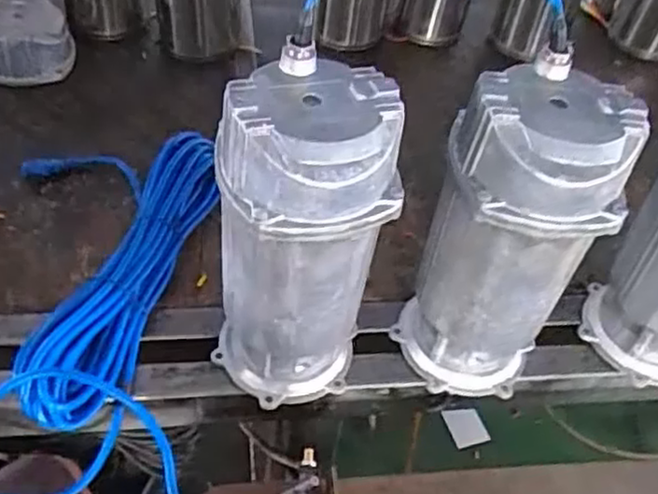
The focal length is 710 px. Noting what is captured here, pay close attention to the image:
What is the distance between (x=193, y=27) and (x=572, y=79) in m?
0.802

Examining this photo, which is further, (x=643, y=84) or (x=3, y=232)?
(x=643, y=84)

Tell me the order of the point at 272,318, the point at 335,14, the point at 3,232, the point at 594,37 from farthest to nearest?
the point at 594,37, the point at 335,14, the point at 3,232, the point at 272,318

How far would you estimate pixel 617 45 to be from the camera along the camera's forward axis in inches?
47.41

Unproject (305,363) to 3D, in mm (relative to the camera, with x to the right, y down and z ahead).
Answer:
(-21, 105, 646)

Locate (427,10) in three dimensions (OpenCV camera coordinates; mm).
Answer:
(152, -366, 1094)

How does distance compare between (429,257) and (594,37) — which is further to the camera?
(594,37)

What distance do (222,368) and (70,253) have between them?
21.9cm

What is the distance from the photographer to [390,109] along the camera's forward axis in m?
0.487

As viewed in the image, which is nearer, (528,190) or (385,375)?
(528,190)

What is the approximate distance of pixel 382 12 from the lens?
1.083 metres

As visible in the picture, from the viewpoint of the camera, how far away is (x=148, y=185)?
2.533 feet

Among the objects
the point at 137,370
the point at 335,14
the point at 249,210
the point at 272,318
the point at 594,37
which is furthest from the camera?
the point at 594,37

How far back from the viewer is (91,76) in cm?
98.3

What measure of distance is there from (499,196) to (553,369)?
11.17 inches

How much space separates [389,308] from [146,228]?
0.270 meters

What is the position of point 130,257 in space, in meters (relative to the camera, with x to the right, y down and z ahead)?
(-0.201, 0.010, 0.712)

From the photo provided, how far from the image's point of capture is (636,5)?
3.820 ft

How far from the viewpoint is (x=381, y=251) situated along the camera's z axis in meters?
0.806

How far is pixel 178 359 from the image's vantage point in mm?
681

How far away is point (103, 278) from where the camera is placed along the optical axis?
0.682 metres

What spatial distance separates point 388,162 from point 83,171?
1.549 feet

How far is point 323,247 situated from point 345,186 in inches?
2.31
